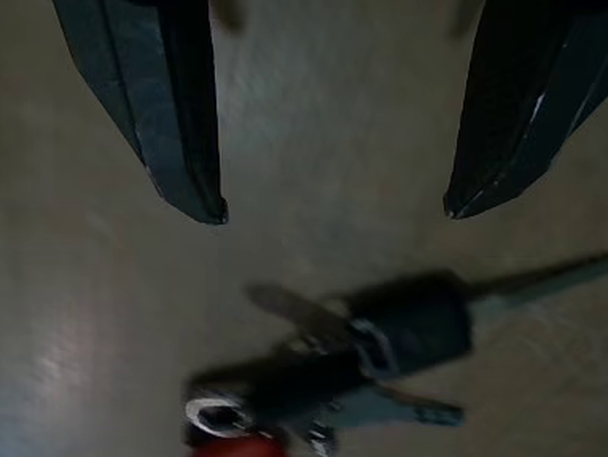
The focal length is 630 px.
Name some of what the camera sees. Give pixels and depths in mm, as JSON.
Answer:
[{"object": "keys", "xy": [362, 354], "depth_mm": 182}]

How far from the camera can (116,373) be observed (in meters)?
0.206

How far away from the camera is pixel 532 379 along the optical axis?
210mm

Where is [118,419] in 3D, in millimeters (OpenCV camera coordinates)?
(-69, 71, 227)

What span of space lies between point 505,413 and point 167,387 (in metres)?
0.122

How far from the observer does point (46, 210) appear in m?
0.156

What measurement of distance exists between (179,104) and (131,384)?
15.5 centimetres

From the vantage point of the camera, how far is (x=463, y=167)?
0.357 feet

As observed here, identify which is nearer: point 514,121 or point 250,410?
point 514,121

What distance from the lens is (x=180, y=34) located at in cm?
7.5

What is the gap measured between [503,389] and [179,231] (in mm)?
127

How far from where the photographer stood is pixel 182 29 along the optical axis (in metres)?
0.076

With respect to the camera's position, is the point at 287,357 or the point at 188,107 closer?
the point at 188,107

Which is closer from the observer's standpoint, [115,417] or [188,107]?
[188,107]

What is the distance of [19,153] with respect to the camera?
0.474ft

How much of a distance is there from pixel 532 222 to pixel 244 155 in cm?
7.4

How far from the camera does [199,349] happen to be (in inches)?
7.77

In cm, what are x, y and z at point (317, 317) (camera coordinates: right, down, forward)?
(0.4, 2.7, 18.6)
